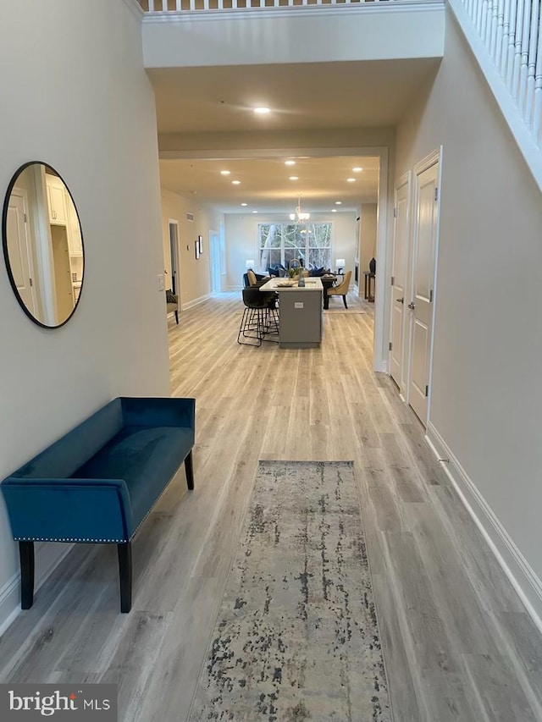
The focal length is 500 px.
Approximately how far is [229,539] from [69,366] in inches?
47.2

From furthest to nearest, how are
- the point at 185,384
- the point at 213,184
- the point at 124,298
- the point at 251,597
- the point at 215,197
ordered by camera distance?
the point at 215,197 → the point at 213,184 → the point at 185,384 → the point at 124,298 → the point at 251,597

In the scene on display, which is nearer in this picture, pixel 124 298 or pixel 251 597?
pixel 251 597

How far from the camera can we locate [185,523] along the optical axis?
2691mm

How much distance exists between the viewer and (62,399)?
2.42 meters

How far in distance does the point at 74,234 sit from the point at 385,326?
4080 mm

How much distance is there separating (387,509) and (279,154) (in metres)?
4.24

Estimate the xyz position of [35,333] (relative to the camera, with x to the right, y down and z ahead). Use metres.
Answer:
(-1.03, -0.12, 2.17)

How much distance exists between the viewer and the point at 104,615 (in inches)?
78.5

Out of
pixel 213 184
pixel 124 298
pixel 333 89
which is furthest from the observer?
pixel 213 184

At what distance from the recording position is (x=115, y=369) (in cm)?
310

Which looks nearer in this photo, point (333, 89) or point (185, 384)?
point (333, 89)

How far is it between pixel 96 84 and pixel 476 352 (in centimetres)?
261

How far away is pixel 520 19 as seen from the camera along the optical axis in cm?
234

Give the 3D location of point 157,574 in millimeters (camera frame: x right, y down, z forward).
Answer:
(-514, 971, 2254)

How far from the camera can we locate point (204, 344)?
26.0 feet

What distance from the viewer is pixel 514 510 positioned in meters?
2.18

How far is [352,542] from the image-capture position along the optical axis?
2.50 m

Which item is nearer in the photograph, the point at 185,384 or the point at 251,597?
the point at 251,597

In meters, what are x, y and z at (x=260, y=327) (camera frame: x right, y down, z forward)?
(-0.20, -0.63, 9.27)

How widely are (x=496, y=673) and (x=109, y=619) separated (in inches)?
56.8

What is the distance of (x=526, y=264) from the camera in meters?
2.09

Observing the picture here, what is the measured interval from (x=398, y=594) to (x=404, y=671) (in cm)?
41
